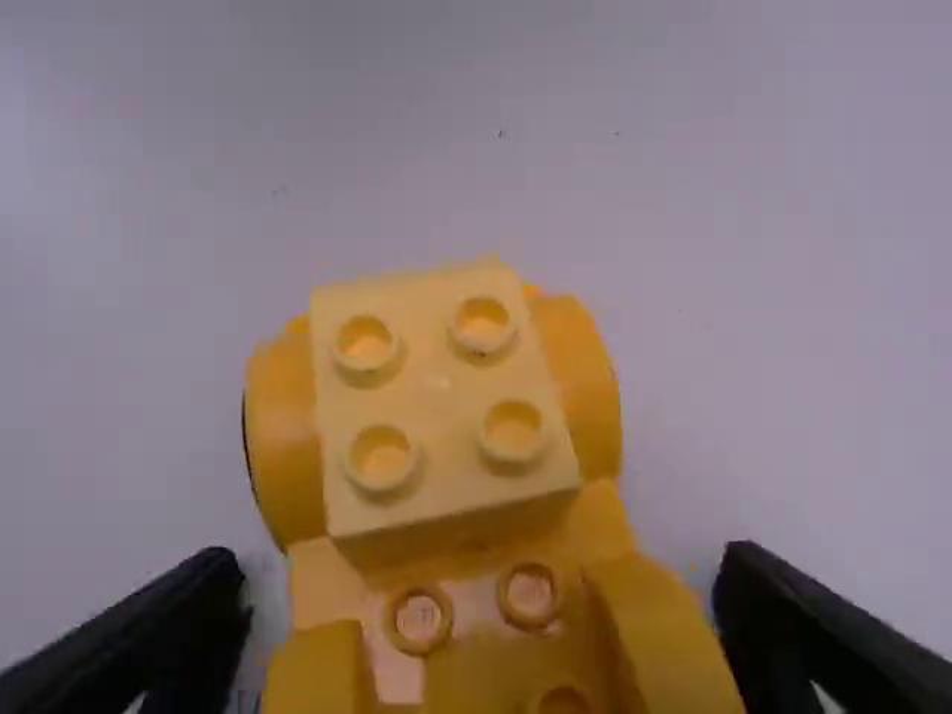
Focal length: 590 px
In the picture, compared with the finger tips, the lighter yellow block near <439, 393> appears higher.
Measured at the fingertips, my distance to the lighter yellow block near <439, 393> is 3.7 cm.
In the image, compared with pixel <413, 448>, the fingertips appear lower.
